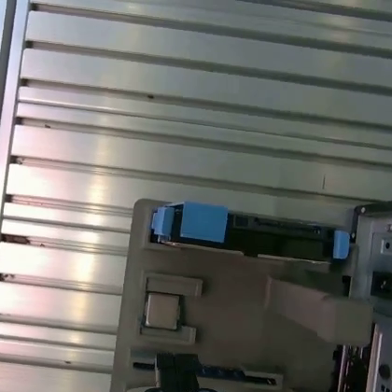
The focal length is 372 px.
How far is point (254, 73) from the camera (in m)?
0.386
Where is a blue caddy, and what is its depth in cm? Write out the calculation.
Location: (190, 223)
Endpoints: (151, 219), (349, 246)
Span in the image = sqrt((349 - 151)^2 + (246 - 219)^2) = 200 px
Actual span: about 11.6 cm
Distance = focal length * actual span / span in the image = 372 * 11.6 / 200 = 21.6 cm
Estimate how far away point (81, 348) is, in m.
0.372
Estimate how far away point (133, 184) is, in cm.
37.7
